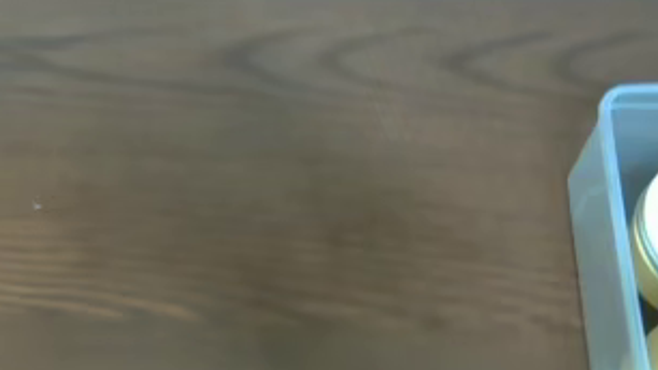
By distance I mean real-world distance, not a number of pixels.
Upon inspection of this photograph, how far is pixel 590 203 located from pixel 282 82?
0.883 ft

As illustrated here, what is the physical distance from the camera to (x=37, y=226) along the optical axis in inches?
21.32

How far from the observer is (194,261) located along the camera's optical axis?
537 millimetres

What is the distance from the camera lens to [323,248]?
0.55 metres

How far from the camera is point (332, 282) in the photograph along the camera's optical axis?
1.760 feet

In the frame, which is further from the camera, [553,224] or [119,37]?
[119,37]

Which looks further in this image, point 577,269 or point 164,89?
point 164,89

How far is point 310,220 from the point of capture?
1.847ft

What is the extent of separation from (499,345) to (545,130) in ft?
0.65

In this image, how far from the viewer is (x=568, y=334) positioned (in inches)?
20.89

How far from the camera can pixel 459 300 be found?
538mm

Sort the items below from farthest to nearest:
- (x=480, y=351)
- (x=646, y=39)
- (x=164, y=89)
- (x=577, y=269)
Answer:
(x=646, y=39)
(x=164, y=89)
(x=577, y=269)
(x=480, y=351)

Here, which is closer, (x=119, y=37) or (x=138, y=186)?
(x=138, y=186)

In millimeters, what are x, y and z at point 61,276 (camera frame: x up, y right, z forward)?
(-71, -210, 521)

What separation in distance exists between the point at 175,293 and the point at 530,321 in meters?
0.27

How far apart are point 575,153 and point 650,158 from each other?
5.6 cm

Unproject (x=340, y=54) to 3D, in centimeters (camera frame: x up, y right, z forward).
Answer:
(11.6, 0.8, 65.2)

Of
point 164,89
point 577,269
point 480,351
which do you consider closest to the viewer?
point 480,351

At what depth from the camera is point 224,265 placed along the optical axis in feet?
1.76

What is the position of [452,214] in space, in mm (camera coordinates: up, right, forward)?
(-24, 96, 576)

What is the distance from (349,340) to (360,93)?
226mm

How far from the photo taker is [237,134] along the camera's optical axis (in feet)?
1.97

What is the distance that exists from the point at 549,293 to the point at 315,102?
0.25m
